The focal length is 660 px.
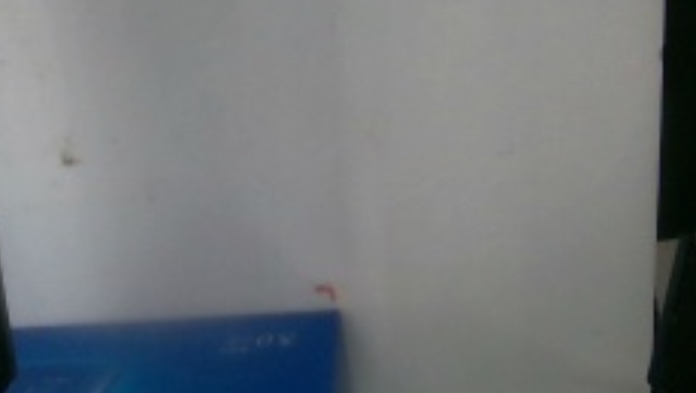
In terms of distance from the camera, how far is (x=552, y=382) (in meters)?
0.316

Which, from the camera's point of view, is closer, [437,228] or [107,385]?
[107,385]

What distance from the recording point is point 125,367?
0.880ft

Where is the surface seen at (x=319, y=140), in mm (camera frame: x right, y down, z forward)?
(-13, -24, 286)

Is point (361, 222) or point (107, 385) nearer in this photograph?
point (107, 385)

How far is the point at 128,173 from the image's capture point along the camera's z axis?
0.956 feet

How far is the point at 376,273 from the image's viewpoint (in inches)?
11.91

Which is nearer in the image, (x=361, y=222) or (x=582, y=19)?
(x=582, y=19)

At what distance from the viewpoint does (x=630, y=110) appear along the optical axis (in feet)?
0.922

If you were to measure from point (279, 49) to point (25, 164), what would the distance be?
13.1cm

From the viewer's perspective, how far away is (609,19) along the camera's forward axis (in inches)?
10.68

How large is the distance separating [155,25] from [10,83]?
7.4cm

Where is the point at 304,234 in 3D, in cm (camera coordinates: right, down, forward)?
(-2.1, 1.7, 29.8)

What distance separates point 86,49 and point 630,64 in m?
0.224

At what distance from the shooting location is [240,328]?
0.979 feet

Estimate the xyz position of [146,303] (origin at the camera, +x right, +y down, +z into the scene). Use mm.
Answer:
(-99, 53, 309)

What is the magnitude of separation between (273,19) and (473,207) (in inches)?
4.59

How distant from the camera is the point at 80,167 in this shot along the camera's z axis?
291 millimetres

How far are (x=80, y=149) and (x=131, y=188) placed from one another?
0.097 ft

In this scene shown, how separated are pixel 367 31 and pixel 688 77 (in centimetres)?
21.1

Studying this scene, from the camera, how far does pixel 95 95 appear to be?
0.282m
